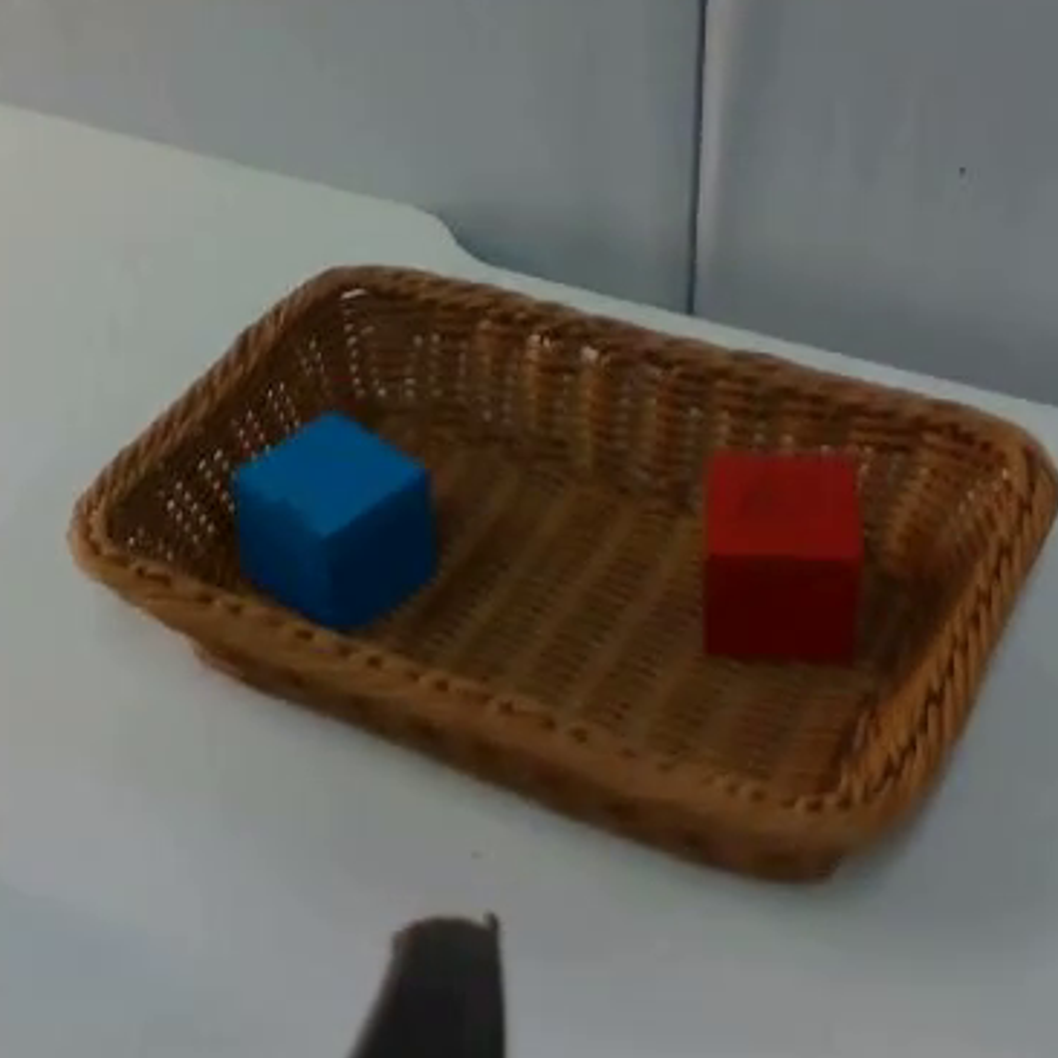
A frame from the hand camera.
From the image, the width of the solid red cube near column 781, row 559 is estimated at 2 inches.
The true length of the solid red cube near column 781, row 559, not its pixel size, is 3 inches.
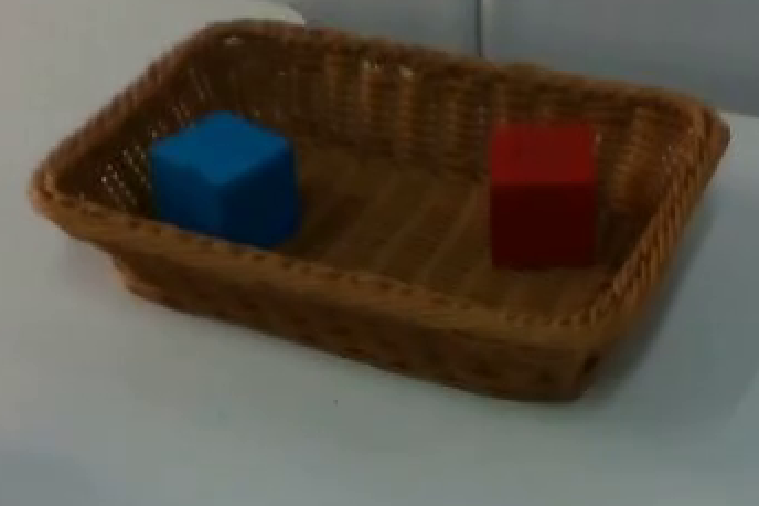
The true length of the basket, not its pixel size, is 12 inches.
